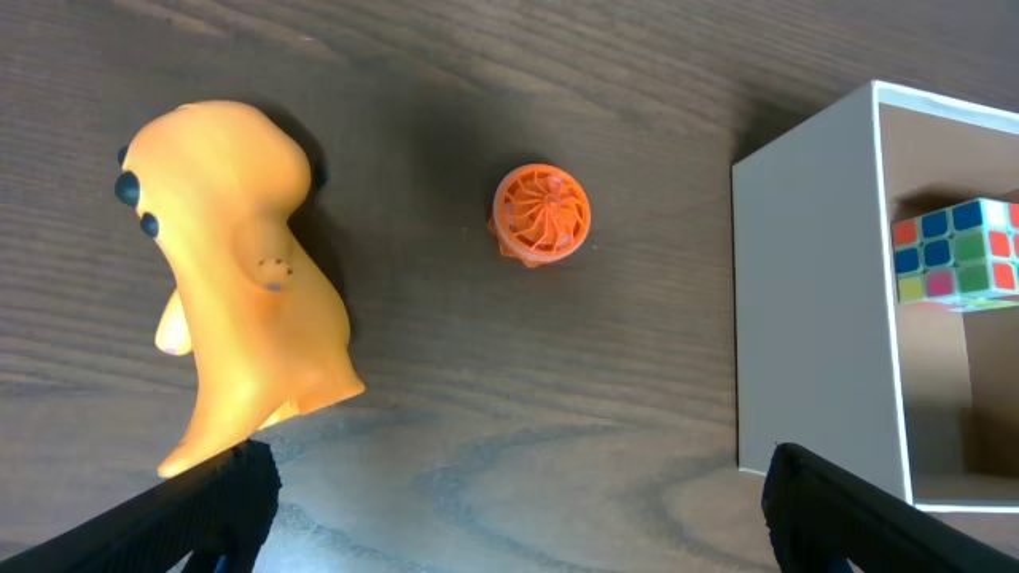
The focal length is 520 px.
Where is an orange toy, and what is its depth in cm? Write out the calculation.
Position in the image: (214, 182)
Edges: (184, 105), (260, 427)
Span in pixels = √((260 − 184)² + (427 − 105)²) = 331 px
True span ≈ 12.9 cm
Distance from the camera = focal length × true span ÷ span in pixels = 520 × 12.9 ÷ 331 = 20.3 cm
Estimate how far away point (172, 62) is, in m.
0.257
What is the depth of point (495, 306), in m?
0.277
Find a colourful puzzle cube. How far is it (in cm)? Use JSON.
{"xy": [957, 244], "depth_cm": 30.9}
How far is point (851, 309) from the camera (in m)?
0.229
